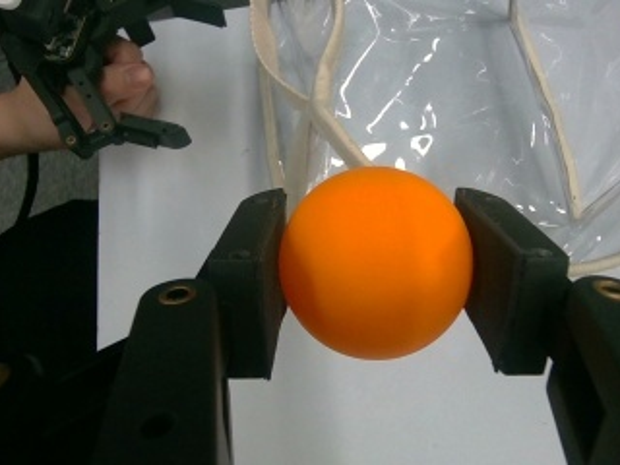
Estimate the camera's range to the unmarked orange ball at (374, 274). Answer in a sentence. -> The unmarked orange ball at (374, 274) has a depth from the camera of 85 mm.
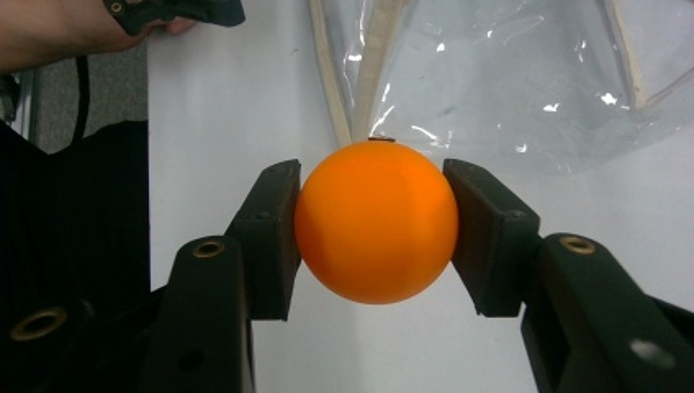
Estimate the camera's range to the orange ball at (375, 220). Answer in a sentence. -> The orange ball at (375, 220) has a depth from the camera of 86 mm.
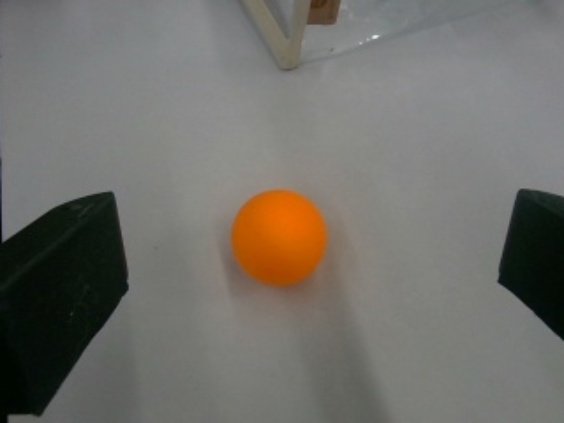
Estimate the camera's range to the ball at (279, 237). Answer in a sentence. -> The ball at (279, 237) has a depth from the camera of 150 mm.
